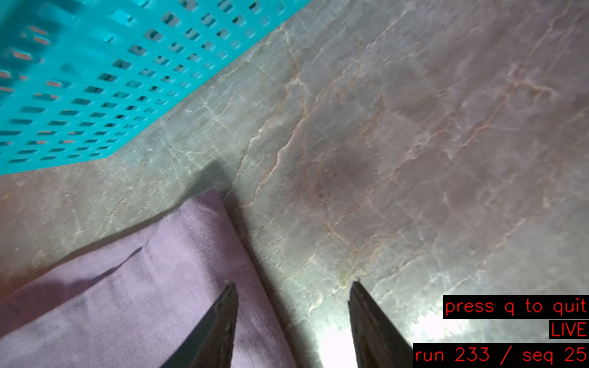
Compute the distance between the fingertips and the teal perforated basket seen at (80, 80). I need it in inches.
~5.2 inches.
